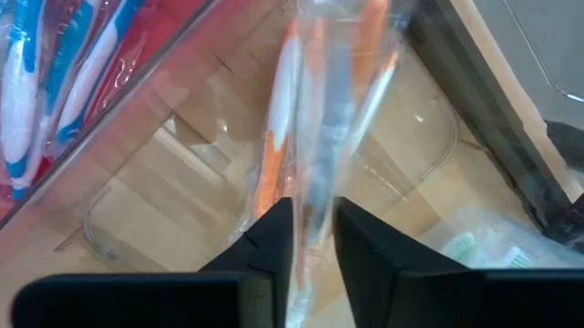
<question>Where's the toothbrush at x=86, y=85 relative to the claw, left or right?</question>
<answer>left</answer>
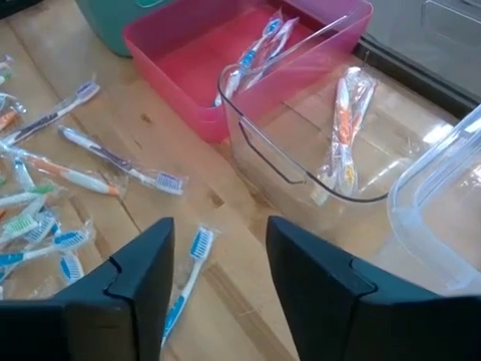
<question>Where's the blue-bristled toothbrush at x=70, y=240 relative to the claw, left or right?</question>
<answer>left</answer>
